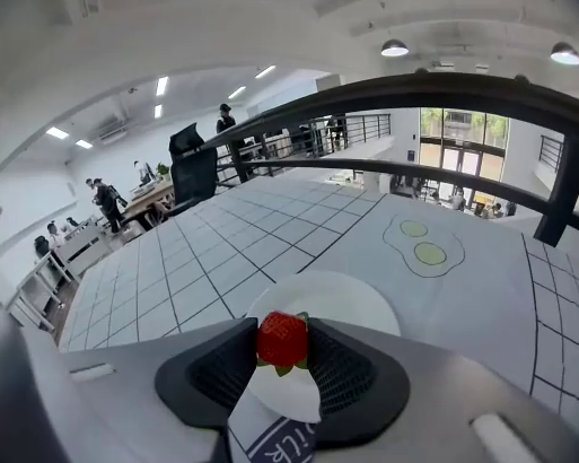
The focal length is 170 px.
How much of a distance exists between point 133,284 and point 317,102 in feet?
2.22

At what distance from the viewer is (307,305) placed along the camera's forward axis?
0.19m

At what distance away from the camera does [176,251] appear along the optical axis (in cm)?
34.9

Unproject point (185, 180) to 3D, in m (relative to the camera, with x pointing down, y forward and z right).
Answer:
(-0.389, 1.131, -0.777)

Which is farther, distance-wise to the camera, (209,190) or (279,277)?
(209,190)

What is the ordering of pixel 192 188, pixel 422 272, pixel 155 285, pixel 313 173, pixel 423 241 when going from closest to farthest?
pixel 422 272, pixel 423 241, pixel 155 285, pixel 192 188, pixel 313 173

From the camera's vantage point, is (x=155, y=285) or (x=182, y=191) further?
(x=182, y=191)

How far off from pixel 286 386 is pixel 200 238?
353 millimetres

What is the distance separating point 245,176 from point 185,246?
87.7 centimetres

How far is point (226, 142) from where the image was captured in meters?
1.02

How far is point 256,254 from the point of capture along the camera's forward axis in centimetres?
28.7

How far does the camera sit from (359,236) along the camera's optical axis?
268mm

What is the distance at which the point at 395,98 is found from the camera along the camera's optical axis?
0.30 meters

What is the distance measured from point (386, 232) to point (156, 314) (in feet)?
1.28

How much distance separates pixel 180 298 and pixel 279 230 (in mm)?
213

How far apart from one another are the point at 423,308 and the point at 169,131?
7567 millimetres

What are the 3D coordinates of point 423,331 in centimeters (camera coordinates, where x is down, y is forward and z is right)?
(9.7, 12.8, 13.2)

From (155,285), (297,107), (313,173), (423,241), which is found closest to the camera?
(423,241)

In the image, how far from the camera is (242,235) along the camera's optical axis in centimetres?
34.9

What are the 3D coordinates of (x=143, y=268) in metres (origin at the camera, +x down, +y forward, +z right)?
(0.085, 0.318, -0.338)

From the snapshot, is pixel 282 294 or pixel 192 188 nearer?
pixel 282 294

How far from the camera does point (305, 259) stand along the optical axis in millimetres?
255

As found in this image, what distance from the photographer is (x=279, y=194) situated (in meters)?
0.49
